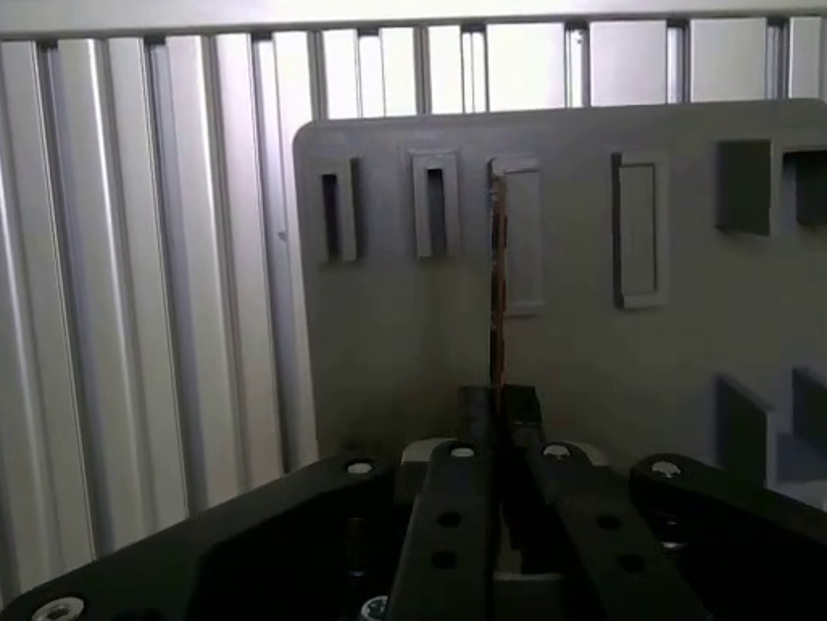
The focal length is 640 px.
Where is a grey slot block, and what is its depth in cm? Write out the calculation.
Location: (640, 173)
Edge pixels: (640, 154), (640, 307)
Size in the image = 307 - 154 = 153 px
Real size ~ 5.7 cm
Depth = focal length * real size / size in the image = 640 * 5.7 / 153 = 23.8 cm
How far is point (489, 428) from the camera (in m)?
0.14
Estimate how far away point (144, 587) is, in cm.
8.0
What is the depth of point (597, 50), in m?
0.24
